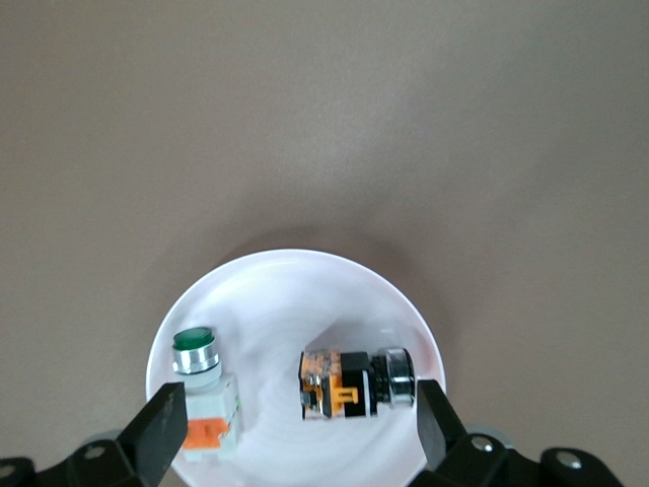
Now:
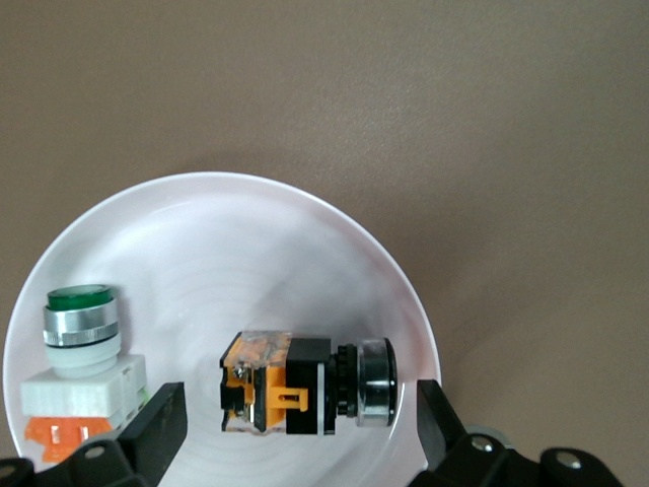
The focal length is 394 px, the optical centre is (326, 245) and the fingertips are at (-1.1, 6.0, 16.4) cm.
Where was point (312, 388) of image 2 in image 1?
[360, 387]
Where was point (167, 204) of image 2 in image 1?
[244, 271]
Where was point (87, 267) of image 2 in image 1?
[193, 316]
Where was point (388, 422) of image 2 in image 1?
[411, 405]
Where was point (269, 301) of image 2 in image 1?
[319, 328]
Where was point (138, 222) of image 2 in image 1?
[225, 283]
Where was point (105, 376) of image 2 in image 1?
[217, 390]
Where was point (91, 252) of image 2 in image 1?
[194, 306]
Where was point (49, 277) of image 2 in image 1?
[171, 326]
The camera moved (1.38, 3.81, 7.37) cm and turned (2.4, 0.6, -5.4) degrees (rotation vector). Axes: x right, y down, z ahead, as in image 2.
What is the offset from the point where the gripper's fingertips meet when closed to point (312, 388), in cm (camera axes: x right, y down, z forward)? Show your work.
Same point in image 1: (360, 387)
Lens distortion: small
With the camera's turn undone = (360, 387) rotated by (-2.4, -0.6, 5.4) degrees = (342, 408)
Disparity in x = 342 - 312 = 30 px
Pixels from centre = 342 - 326 = 16 px
Depth = (focal length * move right - pixels from centre * move ahead) / disparity = (394 * 1.38 - 16 * 7.37) / 30 = (543.72 - 117.92) / 30 = 425.8 / 30 = 14.2 cm
Right of the camera = (x - centre x) * depth / focal length = (312 - 326) * 14.2 / 394 = -0.5 cm
Down from the camera = (y - centre y) * depth / focal length = (388 - 245) * 14.2 / 394 = 5.2 cm
Offset = (right, down, depth) - fingertips = (-0.5, 5.2, 14.2) - (-1.1, 6.0, 16.4) = (0.6, -0.8, -2.2) cm
Would the fingertips close on that exact spot? maybe
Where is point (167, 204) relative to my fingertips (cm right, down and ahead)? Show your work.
Same point in image 1: (244, 271)
Lens distortion: small
With the camera's turn undone = (244, 271) rotated by (-2.4, -0.6, 5.4) degrees = (237, 280)
Disparity in y = 280 - 204 = 76 px
Pixels from centre = 280 - 245 = 35 px
Depth = (focal length * move down - pixels from centre * move ahead) / disparity = (394 * 3.81 - 35 * 7.37) / 76 = (1501.14 - 257.95) / 76 = 1243.19 / 76 = 16.4 cm
Right of the camera = (x - centre x) * depth / focal length = (167 - 326) * 16.4 / 394 = -6.6 cm
Down from the camera = (y - centre y) * depth / focal length = (204 - 245) * 16.4 / 394 = -1.7 cm
Offset = (right, down, depth) - fingertips = (-6.6, -1.7, 16.4) - (-1.1, 6.0, 16.4) = (-5.5, -7.7, 0.0) cm
Would the fingertips close on that exact spot? no
